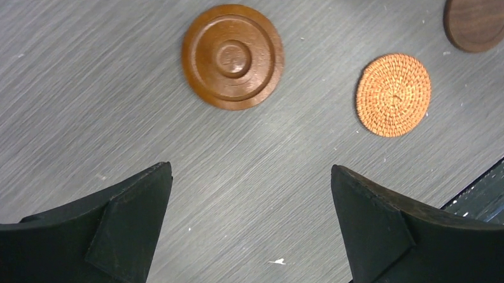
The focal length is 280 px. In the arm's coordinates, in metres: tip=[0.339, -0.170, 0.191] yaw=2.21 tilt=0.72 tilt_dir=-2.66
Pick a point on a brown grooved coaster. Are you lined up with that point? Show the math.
Brown grooved coaster: at (482, 0)
Going straight down, the gripper lands at: (233, 127)
Error right in the image ≈ 0.291 m
Error up in the image ≈ 0.145 m
Image right, in the arm's axes = (cos(yaw), sin(yaw)) = (cos(2.21), sin(2.21)) = (-0.597, 0.803)
Image up, in the arm's axes = (-sin(yaw), cos(yaw)) = (-0.803, -0.597)
Move = error right · image right + error up · image up = 0.291 · (-0.597, 0.803) + 0.145 · (-0.803, -0.597) = (-0.290, 0.147) m
Target = tip + move = (0.339, -0.170) + (-0.290, 0.147) = (0.049, -0.023) m
Length of the move = √((-0.290)² + 0.147²) = 0.325 m
Lined up (within 0.02 m)? 0.325 ≥ 0.02, so no
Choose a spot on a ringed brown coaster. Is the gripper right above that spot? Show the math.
Ringed brown coaster: at (233, 58)
Going straight down, the gripper lands at: (233, 127)
Error right in the image ≈ 0.001 m
Error up in the image ≈ 0.075 m
Image right, in the arm's axes = (cos(yaw), sin(yaw)) = (cos(2.21), sin(2.21)) = (-0.597, 0.803)
Image up, in the arm's axes = (-sin(yaw), cos(yaw)) = (-0.803, -0.597)
Move = error right · image right + error up · image up = 0.001 · (-0.597, 0.803) + 0.075 · (-0.803, -0.597) = (-0.061, -0.044) m
Target = tip + move = (0.339, -0.170) + (-0.061, -0.044) = (0.278, -0.214) m
Length of the move = √((-0.061)² + (-0.044)²) = 0.075 m
Lined up (within 0.02 m)? 0.075 ≥ 0.02, so no
